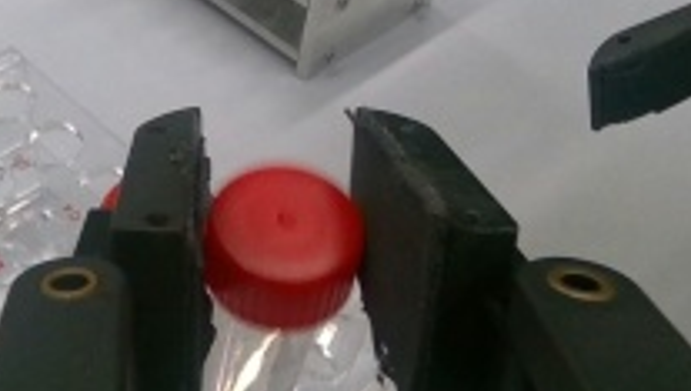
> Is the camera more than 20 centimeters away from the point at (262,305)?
No
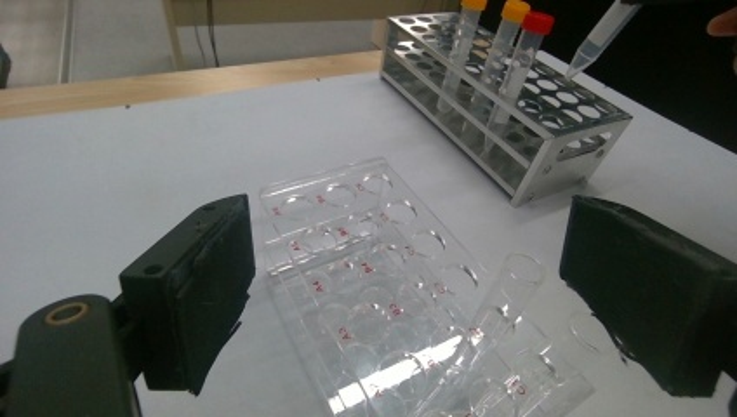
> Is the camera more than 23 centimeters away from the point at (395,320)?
No
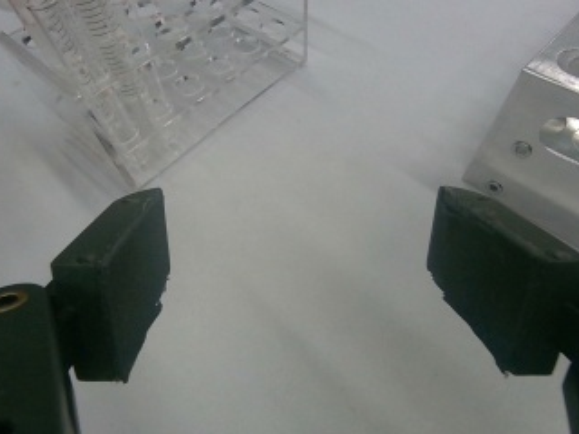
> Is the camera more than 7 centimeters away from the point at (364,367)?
Yes
